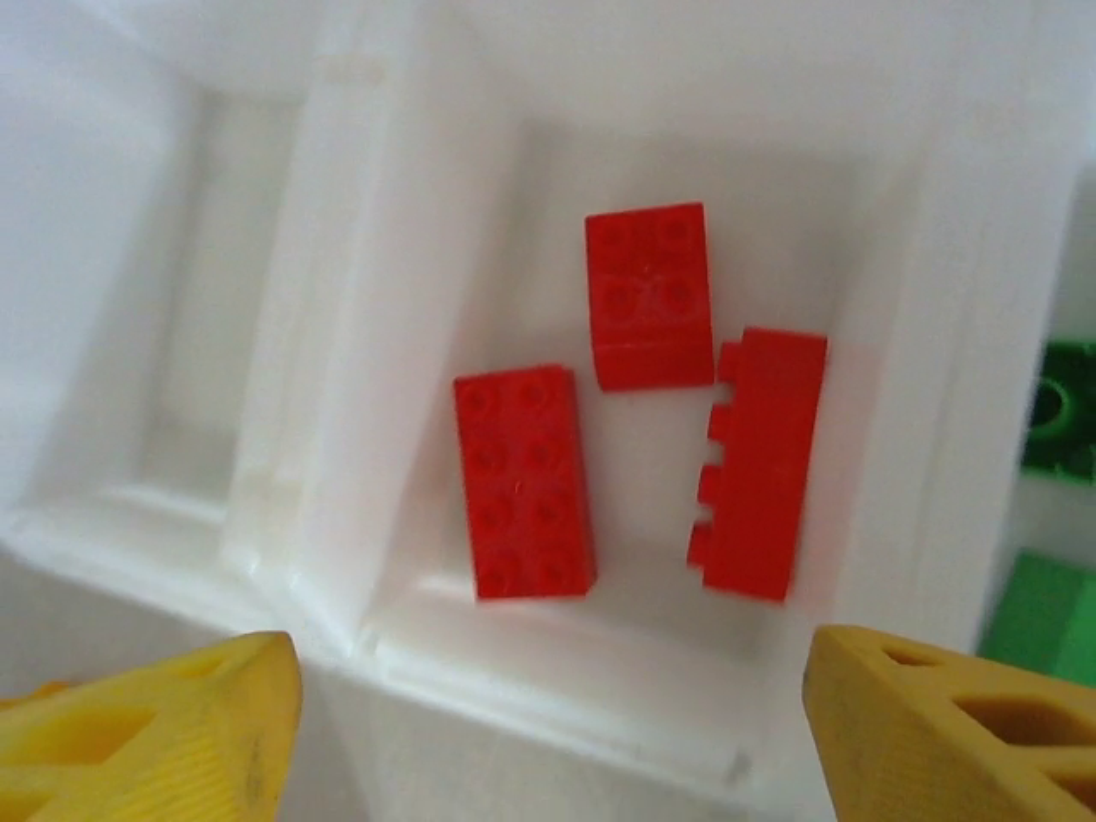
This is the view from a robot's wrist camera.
(1) Which way would a fan aimed from the green brick near (1040,632) at the red lego near (644,256) push the air, right or left as seen by the camera?
Solution: Left.
(2) If this photo were mirrored left-to-right, would the red lego near (644,256) appear on the left or right of the green brick near (1040,632)?
Solution: Right.
